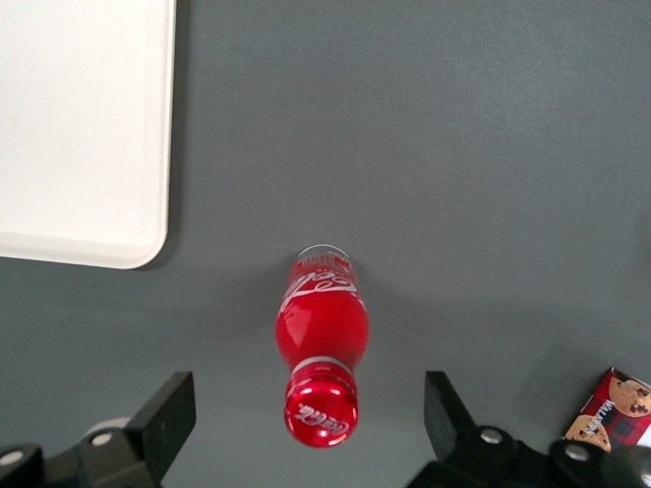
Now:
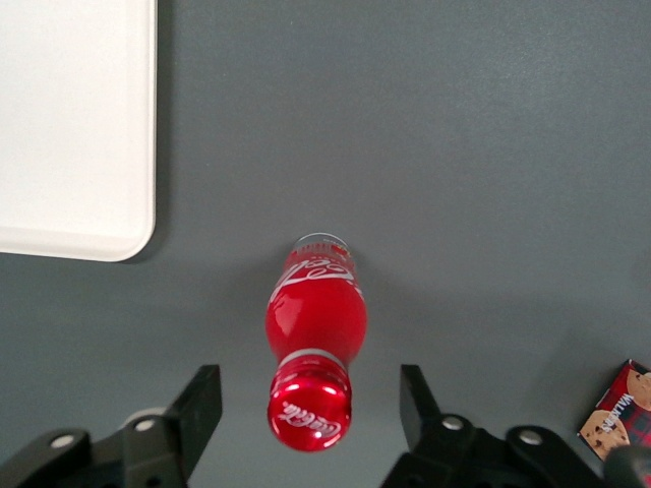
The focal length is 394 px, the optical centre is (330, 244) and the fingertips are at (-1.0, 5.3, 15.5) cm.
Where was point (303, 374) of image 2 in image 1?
[316, 379]
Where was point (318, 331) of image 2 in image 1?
[327, 341]
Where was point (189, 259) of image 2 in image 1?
[198, 267]
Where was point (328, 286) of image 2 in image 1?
[334, 298]
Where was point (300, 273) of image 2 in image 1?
[308, 286]
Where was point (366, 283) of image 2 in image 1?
[366, 293]
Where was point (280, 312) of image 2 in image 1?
[290, 322]
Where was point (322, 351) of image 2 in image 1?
[332, 358]
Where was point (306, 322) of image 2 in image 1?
[316, 332]
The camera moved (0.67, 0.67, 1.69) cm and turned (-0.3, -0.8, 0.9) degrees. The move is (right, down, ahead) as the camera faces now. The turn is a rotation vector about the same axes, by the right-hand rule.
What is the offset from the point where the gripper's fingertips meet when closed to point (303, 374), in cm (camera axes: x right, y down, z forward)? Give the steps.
Match in image 1: (316, 379)
Lens distortion: small
With the camera's turn undone = (316, 379) rotated by (0.3, 0.8, -0.9) degrees = (324, 377)
Parallax in x = 324 - 303 = 21 px
Pixels from centre = 324 - 330 = -6 px
Depth = (focal length * move right - pixels from centre * move ahead) / parallax = (394 * 0.67 - (-6) * 1.69) / 21 = (263.98 - (-10.14)) / 21 = 274.12 / 21 = 13.1 cm
Right of the camera = (x - centre x) * depth / focal length = (303 - 330) * 13.1 / 394 = -0.9 cm
Down from the camera = (y - centre y) * depth / focal length = (374 - 244) * 13.1 / 394 = 4.3 cm
Offset = (right, down, depth) - fingertips = (-0.9, 4.3, 13.1) - (-1.0, 5.3, 15.5) = (0.1, -1.0, -2.4) cm
If I closed now, would that point be between the fingertips? maybe
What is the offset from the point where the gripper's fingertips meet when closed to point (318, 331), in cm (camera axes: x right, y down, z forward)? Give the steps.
Match in image 1: (327, 341)
Lens distortion: small
With the camera's turn undone = (327, 341) rotated by (0.3, 0.8, -0.9) degrees = (334, 339)
Parallax in x = 334 - 318 = 16 px
Pixels from centre = 334 - 330 = 4 px
Depth = (focal length * move right - pixels from centre * move ahead) / parallax = (394 * 0.67 - 4 * 1.69) / 16 = (263.98 - 6.76) / 16 = 257.22 / 16 = 16.1 cm
Right of the camera = (x - centre x) * depth / focal length = (318 - 330) * 16.1 / 394 = -0.5 cm
Down from the camera = (y - centre y) * depth / focal length = (331 - 244) * 16.1 / 394 = 3.6 cm
Offset = (right, down, depth) - fingertips = (-0.5, 3.6, 16.1) - (-1.0, 5.3, 15.5) = (0.5, -1.7, 0.6) cm
If I closed now, would that point be between the fingertips? maybe
